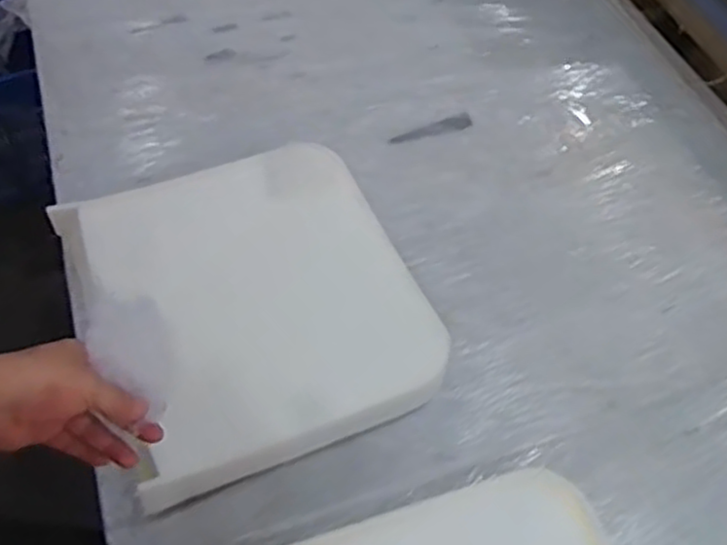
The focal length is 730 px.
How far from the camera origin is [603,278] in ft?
3.651

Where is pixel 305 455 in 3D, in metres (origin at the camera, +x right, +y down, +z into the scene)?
(-0.072, 0.225, 0.892)

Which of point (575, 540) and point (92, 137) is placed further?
point (92, 137)

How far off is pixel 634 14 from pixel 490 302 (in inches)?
34.48

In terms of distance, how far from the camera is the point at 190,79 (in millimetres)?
1323

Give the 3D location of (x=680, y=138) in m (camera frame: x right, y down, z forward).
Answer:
(0.579, -0.244, 1.329)

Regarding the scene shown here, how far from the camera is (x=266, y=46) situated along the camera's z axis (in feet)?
4.568

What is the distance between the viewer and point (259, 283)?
0.990 metres

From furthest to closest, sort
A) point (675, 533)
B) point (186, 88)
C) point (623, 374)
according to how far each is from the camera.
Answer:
point (186, 88) → point (623, 374) → point (675, 533)

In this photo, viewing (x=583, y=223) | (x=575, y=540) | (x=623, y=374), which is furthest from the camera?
(x=583, y=223)

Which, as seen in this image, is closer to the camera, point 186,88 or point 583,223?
point 583,223

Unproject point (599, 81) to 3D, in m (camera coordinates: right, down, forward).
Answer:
(0.451, -0.365, 1.389)

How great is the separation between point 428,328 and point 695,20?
39.49 inches

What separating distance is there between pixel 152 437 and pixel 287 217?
1.547 feet

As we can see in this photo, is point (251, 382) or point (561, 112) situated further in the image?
point (561, 112)

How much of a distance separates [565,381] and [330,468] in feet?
1.137

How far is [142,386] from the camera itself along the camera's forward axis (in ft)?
2.018

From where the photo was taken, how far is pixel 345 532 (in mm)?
759

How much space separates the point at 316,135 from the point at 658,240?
23.13 inches

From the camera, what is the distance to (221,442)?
2.836ft

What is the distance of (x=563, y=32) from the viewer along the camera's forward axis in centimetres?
150.3

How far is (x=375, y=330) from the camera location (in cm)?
94.6

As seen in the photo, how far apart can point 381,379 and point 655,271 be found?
503 millimetres
